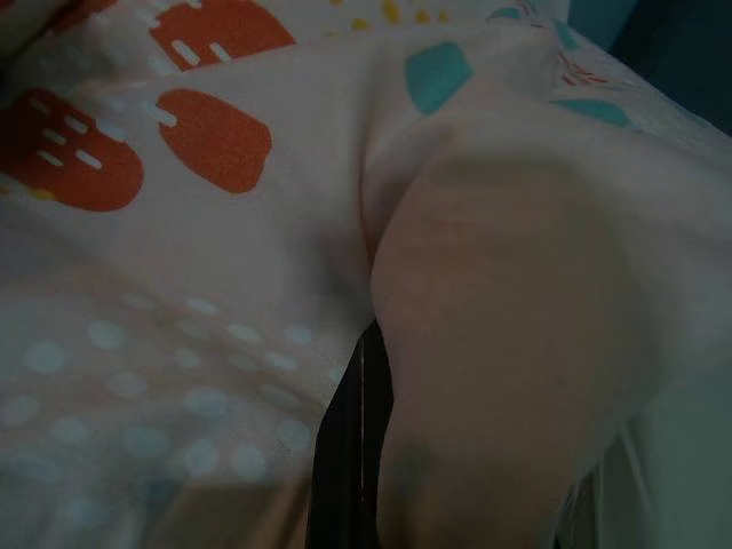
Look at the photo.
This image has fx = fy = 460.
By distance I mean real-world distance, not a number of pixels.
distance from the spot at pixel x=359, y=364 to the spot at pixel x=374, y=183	5 cm.
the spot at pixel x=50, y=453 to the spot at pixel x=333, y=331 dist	5 cm.
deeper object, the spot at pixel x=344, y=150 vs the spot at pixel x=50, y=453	The spot at pixel x=344, y=150.
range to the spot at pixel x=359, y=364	7 cm.
